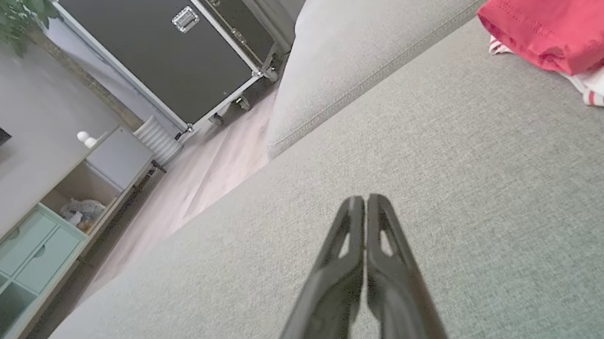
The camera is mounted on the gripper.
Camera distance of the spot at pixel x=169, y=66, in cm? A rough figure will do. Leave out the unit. 275
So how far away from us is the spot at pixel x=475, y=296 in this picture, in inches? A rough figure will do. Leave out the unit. 6
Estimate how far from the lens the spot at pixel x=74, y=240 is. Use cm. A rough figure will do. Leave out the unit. 237
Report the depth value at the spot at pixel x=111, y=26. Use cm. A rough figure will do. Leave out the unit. 265
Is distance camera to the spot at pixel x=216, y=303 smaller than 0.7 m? yes
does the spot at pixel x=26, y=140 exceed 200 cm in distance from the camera yes
